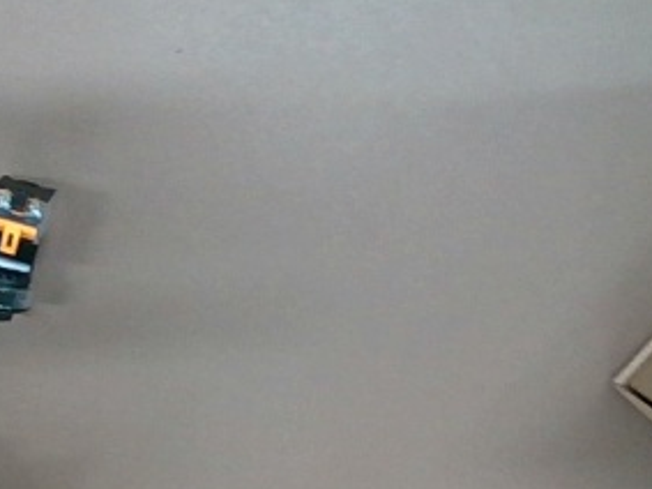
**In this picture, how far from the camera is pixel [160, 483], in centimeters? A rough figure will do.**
52cm

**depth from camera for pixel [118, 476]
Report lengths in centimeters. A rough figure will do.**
52cm

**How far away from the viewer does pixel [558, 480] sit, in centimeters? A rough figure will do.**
56cm

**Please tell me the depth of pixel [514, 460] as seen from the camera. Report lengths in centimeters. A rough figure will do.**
56cm

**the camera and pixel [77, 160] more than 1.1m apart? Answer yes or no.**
No

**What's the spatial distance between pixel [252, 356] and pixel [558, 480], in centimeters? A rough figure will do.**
21cm

